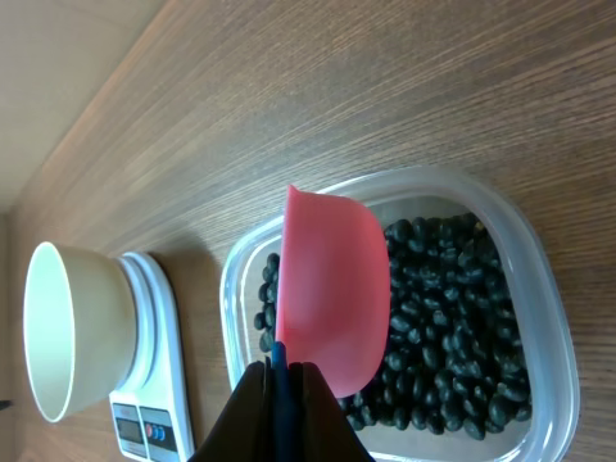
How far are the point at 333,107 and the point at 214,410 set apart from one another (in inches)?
10.72

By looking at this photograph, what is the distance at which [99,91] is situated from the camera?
56.1cm

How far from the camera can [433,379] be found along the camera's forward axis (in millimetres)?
181

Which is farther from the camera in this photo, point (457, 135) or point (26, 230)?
point (26, 230)

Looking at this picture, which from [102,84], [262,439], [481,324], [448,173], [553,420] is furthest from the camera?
[102,84]

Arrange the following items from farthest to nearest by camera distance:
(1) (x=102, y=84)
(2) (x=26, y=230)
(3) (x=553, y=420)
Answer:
(2) (x=26, y=230)
(1) (x=102, y=84)
(3) (x=553, y=420)

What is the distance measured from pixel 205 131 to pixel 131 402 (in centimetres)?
29.2

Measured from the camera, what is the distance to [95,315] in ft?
1.12

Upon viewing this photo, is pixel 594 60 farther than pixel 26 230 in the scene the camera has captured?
No

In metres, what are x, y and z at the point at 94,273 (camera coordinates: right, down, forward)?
(-0.191, 0.039, 0.361)

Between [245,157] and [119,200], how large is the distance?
0.836 feet

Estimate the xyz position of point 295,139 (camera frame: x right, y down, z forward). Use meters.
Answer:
(-0.009, -0.065, 0.296)

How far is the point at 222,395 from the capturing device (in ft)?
1.16

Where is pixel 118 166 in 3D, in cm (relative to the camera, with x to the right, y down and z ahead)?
(-23.9, -8.2, 51.2)

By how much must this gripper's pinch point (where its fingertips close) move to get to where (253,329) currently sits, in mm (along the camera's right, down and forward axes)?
(-25, 20, 138)

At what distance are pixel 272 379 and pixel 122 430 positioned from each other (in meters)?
0.46

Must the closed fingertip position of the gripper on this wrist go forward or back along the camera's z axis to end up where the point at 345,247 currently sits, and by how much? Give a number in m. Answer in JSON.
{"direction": "forward", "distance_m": 0.042}

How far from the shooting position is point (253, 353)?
22.9cm

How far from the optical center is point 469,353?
17.0cm

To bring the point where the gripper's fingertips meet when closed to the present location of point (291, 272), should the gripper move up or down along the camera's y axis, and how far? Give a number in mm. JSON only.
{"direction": "up", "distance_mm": 22}

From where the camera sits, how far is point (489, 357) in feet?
0.54

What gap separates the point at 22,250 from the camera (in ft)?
2.88

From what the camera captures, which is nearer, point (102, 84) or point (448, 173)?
point (448, 173)

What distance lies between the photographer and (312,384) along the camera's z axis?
8.0cm

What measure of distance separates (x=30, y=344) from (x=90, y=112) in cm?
33.5

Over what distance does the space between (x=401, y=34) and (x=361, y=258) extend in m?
0.16

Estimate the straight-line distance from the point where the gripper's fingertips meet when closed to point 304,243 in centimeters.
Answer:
5.0
